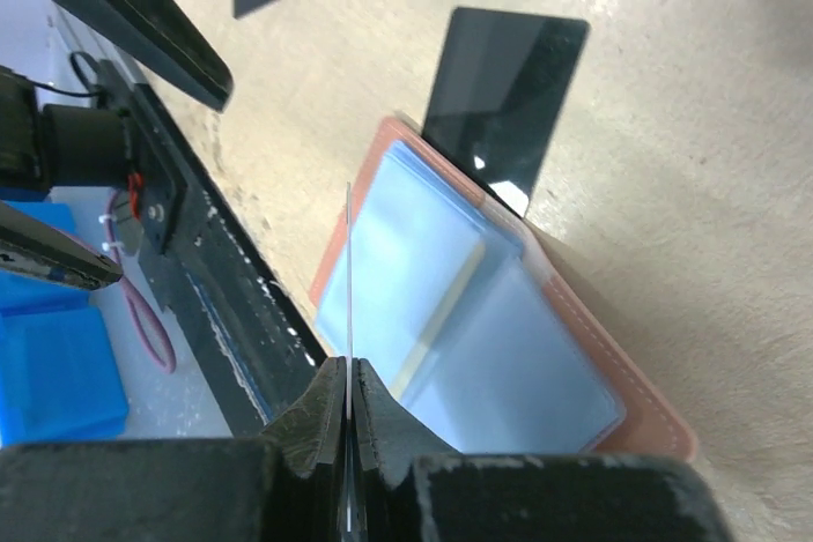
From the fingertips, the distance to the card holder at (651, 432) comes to 0.085 metres.
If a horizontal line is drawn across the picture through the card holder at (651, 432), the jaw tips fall above it.
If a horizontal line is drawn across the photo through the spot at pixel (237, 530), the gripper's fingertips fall above it.
